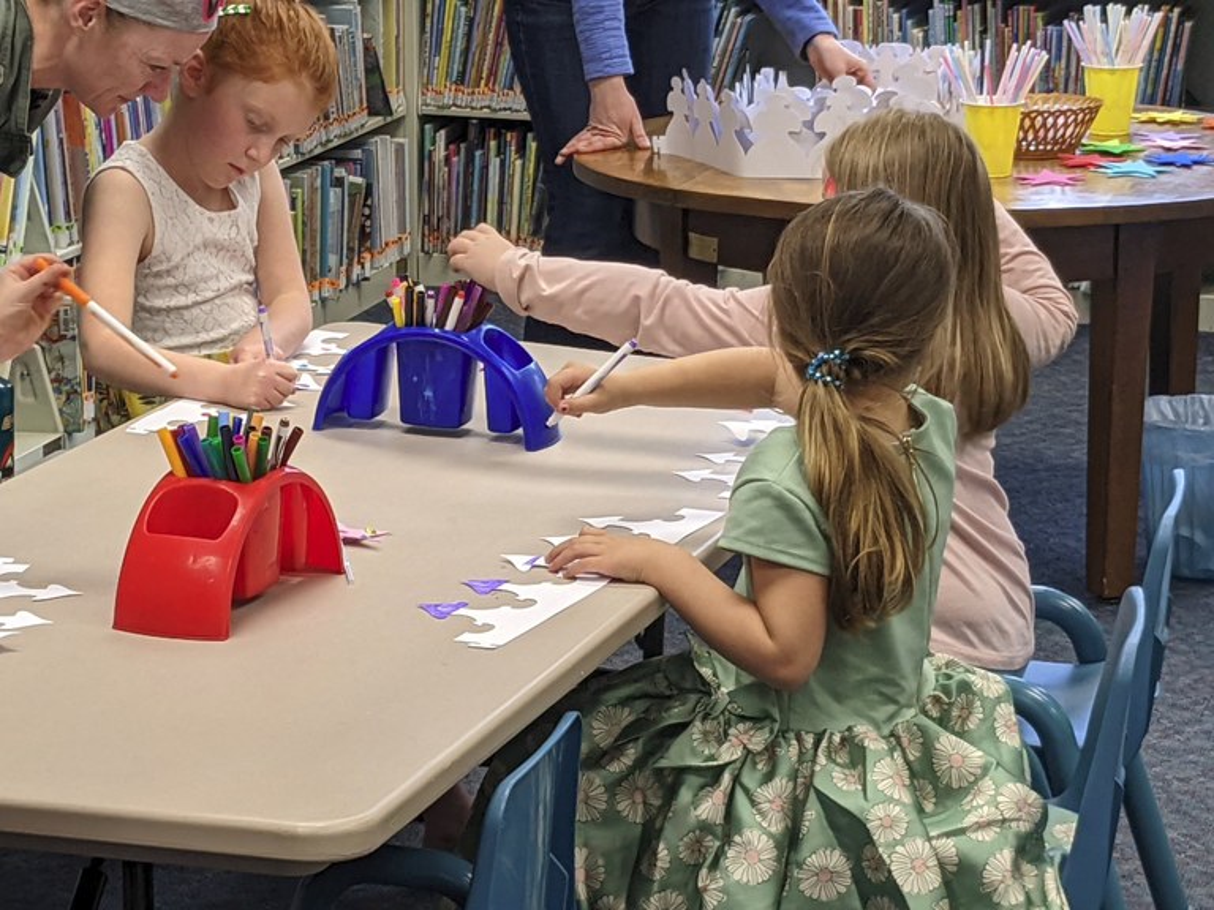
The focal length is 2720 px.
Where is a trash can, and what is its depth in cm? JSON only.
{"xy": [1189, 454], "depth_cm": 466.7}
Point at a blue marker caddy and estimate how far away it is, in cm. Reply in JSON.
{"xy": [441, 381], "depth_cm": 313.8}
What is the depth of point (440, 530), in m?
2.829
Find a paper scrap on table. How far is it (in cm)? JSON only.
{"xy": [527, 613], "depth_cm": 263.4}
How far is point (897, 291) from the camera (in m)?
2.694
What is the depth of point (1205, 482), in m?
4.607
